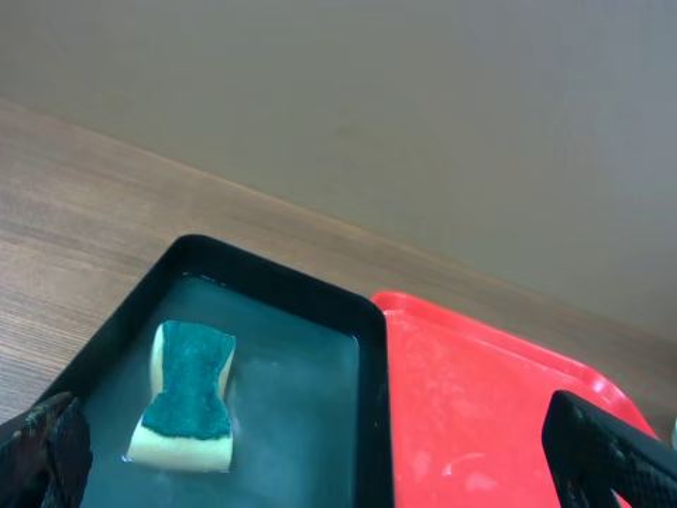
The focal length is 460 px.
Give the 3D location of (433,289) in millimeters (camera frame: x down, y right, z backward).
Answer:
(45, 117, -574)

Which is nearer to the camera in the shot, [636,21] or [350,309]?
[350,309]

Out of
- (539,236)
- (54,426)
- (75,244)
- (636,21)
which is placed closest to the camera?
(54,426)

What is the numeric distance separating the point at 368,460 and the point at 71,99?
1.823 feet

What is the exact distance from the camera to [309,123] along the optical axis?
0.577 m

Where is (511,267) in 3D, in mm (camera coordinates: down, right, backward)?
(20, 252, -682)

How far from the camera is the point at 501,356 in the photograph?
0.497 m

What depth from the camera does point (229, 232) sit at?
1.637ft

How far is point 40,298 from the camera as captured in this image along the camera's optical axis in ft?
1.028

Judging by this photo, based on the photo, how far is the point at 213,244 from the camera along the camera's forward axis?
15.34 inches

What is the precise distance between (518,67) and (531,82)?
25 millimetres

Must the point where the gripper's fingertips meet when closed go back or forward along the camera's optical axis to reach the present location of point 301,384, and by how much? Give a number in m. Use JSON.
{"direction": "forward", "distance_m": 0.248}

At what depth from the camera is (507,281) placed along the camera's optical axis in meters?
0.692

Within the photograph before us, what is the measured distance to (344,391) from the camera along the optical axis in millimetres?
355

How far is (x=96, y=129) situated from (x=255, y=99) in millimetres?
216

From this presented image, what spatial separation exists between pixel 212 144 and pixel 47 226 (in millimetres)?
256

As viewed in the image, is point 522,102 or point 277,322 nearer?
point 277,322

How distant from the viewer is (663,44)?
53.3cm

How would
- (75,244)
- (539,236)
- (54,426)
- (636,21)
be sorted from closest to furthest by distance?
(54,426)
(75,244)
(636,21)
(539,236)

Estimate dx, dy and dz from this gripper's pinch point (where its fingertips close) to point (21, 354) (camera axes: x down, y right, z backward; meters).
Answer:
(0.028, -0.190, -0.176)

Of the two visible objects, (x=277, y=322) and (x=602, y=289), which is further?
(x=602, y=289)

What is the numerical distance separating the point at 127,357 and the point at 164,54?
0.396 metres

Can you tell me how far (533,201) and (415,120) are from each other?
20.0 centimetres

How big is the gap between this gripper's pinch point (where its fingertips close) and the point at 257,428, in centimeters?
22.0

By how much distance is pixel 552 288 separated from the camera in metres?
0.699

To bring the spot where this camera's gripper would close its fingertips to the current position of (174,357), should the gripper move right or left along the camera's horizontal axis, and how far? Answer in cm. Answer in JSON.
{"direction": "left", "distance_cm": 9.7}

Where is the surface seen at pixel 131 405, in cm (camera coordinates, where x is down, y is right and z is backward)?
(9.2, -12.5, -27.0)
